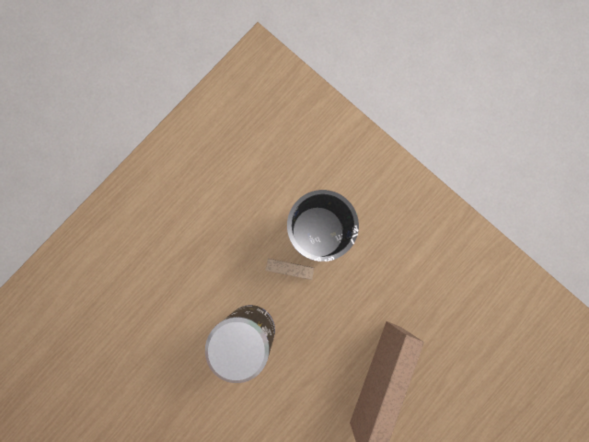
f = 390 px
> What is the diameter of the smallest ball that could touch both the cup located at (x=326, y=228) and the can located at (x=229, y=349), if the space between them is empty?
around 3.4 inches
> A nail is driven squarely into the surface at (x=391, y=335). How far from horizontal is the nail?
around 0 degrees
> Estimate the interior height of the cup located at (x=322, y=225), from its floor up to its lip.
around 4.2 inches
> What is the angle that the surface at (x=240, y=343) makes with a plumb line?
around 90 degrees
